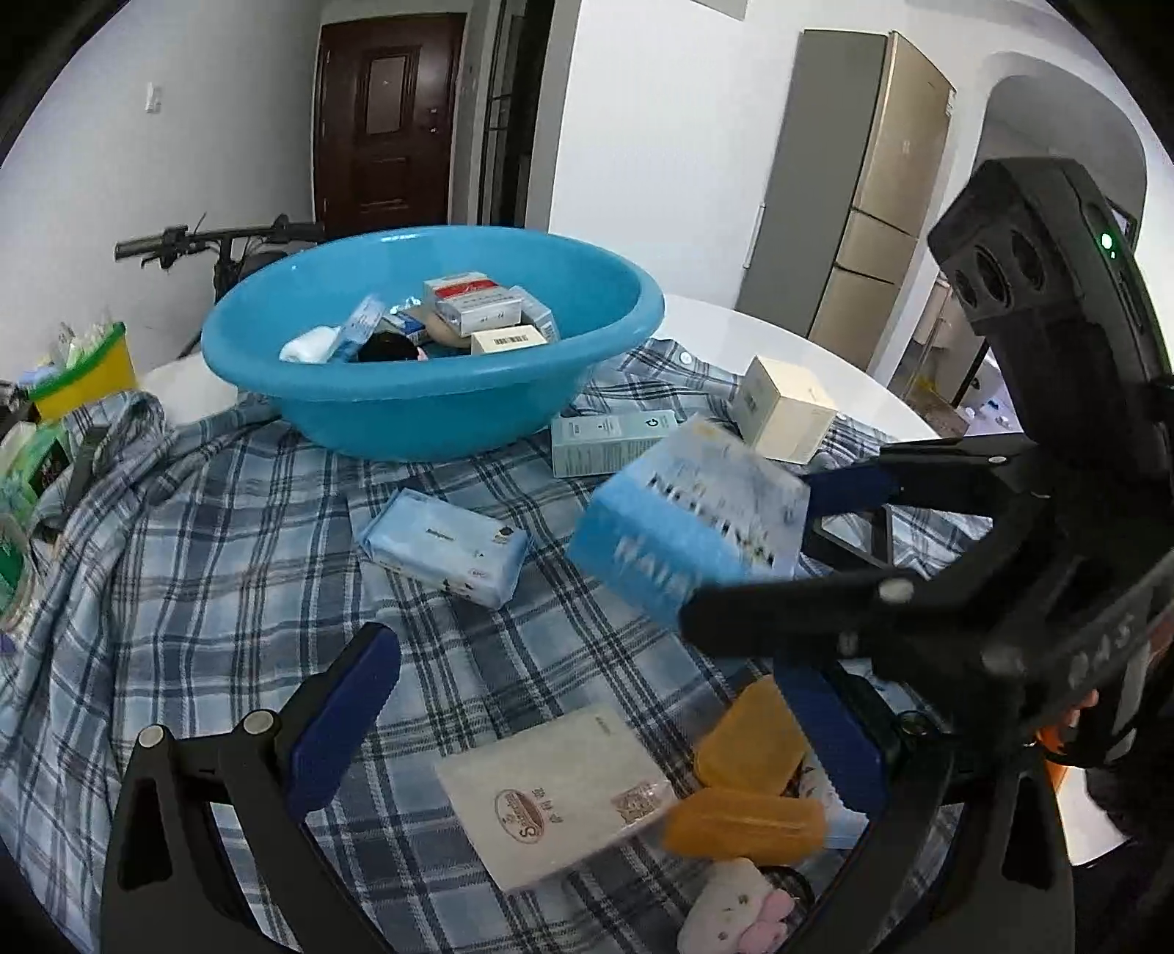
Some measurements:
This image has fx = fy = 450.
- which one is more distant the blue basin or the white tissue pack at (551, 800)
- The blue basin.
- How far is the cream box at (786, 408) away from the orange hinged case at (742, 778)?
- 9.5in.
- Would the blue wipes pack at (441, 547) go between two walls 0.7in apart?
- No.
